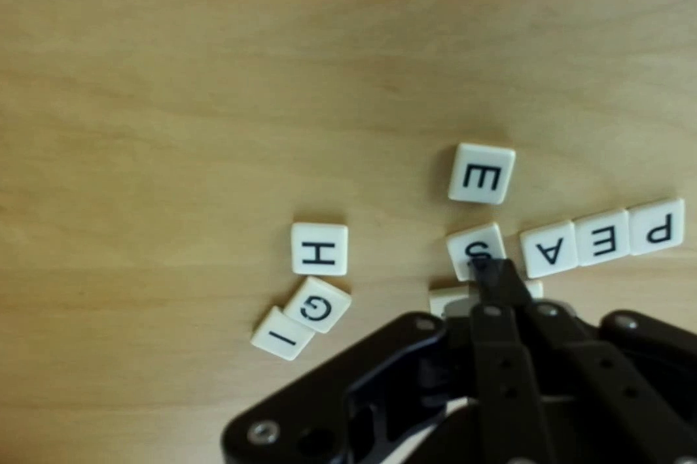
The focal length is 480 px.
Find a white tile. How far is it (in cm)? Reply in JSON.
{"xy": [482, 167], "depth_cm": 15.3}
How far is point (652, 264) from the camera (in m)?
0.18
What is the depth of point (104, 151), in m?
0.15
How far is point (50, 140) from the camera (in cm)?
14.3
